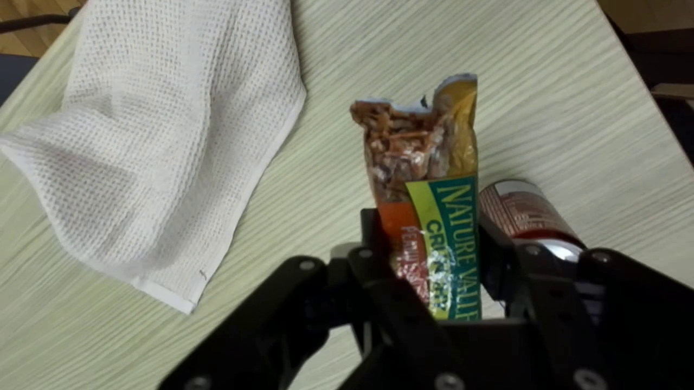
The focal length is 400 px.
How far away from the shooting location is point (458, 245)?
0.143 m

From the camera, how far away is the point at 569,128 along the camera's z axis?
282 mm

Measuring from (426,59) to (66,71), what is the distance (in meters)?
0.300

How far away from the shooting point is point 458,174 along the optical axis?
0.141 meters

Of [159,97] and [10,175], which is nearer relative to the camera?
[159,97]

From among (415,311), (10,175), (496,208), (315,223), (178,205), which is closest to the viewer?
(415,311)

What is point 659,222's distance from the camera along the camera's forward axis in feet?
0.958

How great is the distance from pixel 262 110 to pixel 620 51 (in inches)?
9.87

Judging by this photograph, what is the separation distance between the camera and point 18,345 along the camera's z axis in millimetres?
467

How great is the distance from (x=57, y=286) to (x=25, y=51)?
1.045m

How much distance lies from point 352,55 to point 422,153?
17.7cm

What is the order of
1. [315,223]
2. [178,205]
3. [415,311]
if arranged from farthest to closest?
[315,223]
[178,205]
[415,311]

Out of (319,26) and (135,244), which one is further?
(135,244)

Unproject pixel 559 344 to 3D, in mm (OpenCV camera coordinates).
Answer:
(41, 30, 78)

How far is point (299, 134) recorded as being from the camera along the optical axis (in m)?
0.319

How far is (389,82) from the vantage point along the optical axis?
0.962 feet

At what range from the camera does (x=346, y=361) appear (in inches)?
15.27

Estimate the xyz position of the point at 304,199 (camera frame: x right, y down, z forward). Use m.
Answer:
(-0.039, 0.008, 0.337)

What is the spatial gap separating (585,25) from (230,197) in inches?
11.62

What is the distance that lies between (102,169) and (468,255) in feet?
0.933

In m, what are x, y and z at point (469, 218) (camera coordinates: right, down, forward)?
(0.043, 0.010, 0.142)

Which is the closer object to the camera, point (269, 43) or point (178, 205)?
point (269, 43)

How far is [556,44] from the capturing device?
266 millimetres
